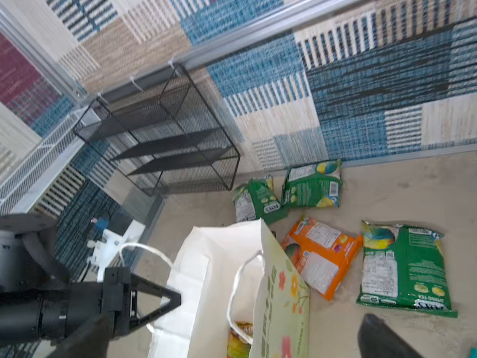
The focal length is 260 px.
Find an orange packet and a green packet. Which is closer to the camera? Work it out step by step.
Orange packet: at (319, 250), depth ≈ 54.2 cm
Green packet: at (403, 277), depth ≈ 44.5 cm
Comparison: 44.5 < 54.2
Closer to the camera: green packet
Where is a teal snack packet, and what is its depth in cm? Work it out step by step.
Pixel: (256, 202)
Opposite edges: (235, 206), (276, 198)
Size in pixels = √((276 - 235)² + (206 - 198)²) = 42 px
Actual size ≈ 11.4 cm
Depth = focal length × actual size / size in pixels = 260 × 11.4 / 42 = 70.6 cm
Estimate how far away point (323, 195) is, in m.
0.618
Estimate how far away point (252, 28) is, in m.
0.471
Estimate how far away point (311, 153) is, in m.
0.726
